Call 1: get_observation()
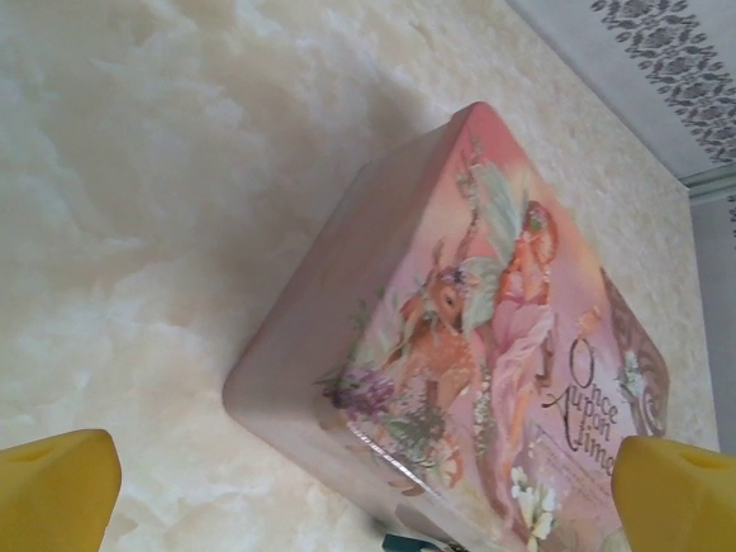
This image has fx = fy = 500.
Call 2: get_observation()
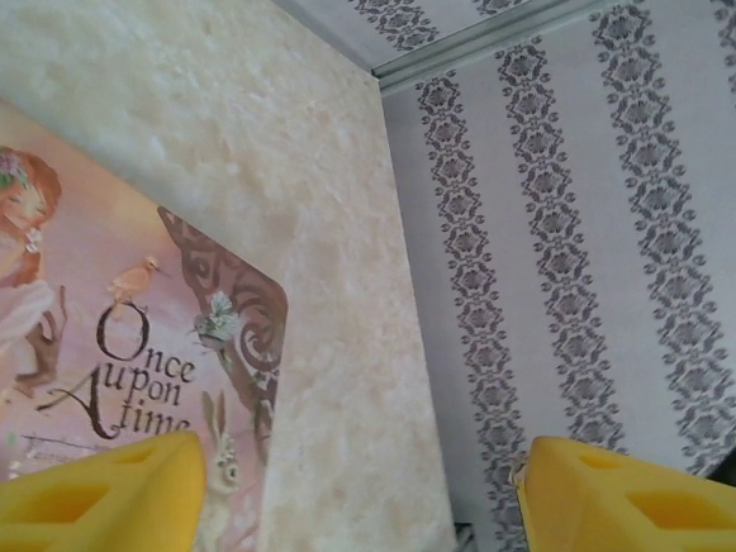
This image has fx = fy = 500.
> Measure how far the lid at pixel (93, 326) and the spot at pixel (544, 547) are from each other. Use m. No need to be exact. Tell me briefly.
It's about 0.20 m.
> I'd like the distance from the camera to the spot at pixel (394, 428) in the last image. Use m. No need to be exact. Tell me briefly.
The depth is 0.61 m.
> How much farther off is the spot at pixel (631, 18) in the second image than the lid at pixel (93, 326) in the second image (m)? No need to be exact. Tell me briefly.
Around 0.46 m, I think.
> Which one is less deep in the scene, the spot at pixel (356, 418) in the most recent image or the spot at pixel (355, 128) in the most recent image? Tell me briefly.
The spot at pixel (356, 418) in the most recent image.
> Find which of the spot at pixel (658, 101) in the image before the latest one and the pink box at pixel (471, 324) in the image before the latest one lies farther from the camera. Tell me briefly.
The spot at pixel (658, 101) in the image before the latest one.
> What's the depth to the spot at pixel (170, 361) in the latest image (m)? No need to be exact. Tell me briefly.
Its depth is about 0.24 m.
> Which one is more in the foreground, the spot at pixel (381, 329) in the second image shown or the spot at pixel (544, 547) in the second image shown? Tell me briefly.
That would be the spot at pixel (544, 547) in the second image shown.
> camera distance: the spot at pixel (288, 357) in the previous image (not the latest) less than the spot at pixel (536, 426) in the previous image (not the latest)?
yes
